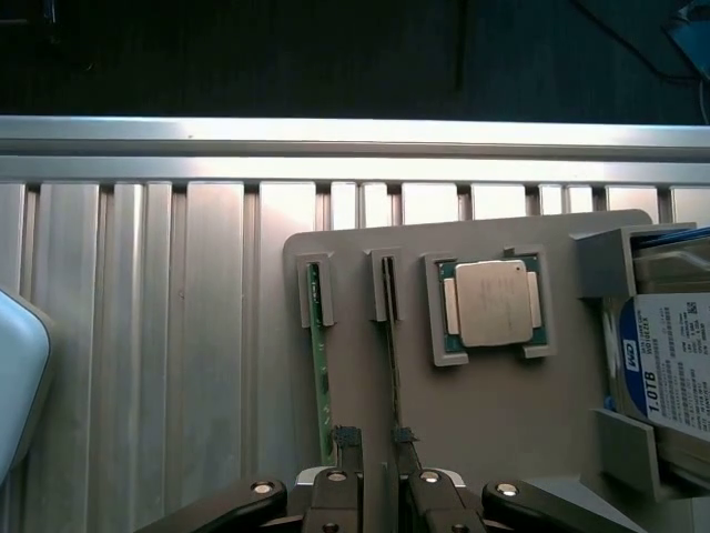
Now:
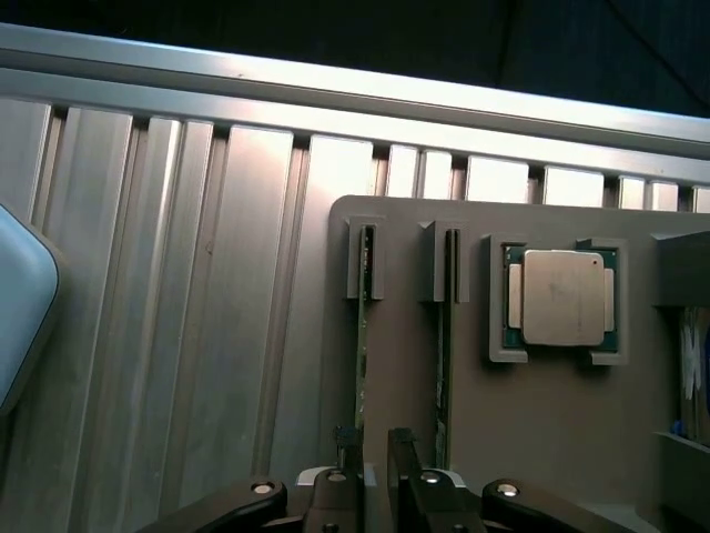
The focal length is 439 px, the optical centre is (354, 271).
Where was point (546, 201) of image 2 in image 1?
[475, 215]
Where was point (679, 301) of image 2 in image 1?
[597, 293]
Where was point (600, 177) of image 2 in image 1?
[521, 188]
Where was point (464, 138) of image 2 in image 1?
[395, 168]
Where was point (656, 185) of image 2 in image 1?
[571, 189]
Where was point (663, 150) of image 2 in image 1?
[576, 156]
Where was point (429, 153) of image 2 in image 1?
[367, 186]
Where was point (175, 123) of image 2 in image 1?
[137, 186]
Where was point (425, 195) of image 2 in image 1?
[366, 223]
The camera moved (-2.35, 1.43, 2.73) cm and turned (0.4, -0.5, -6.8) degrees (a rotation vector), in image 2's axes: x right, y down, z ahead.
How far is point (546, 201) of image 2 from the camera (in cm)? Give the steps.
Match in image 1: (475, 215)
Lens distortion: small
Without the rotation = (475, 215) rotated by (-0.4, 0.5, 6.8) degrees = (485, 233)
Parallax in x = 485 − 546 = -61 px
Pixels from centre = 485 − 354 = 131 px
Depth = (focal length × move right − pixels from centre × move ahead) / parallax = (439 × (-2.35) − 131 × 2.73) / (-61) = (-1031.65 − 357.63) / (-61) = -1389.28 / (-61) = 22.8 cm
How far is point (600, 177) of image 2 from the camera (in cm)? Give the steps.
Match in image 1: (521, 188)
Lens distortion: small
Without the rotation = (521, 188) rotated by (-0.4, 0.5, 6.8) degrees = (534, 212)
Parallax in x = 534 − 600 = -66 px
Pixels from centre = 534 − 354 = 180 px
Depth = (focal length × move right − pixels from centre × move ahead) / parallax = (439 × (-2.35) − 180 × 2.73) / (-66) = (-1031.65 − 491.4) / (-66) = -1523.05 / (-66) = 23.1 cm
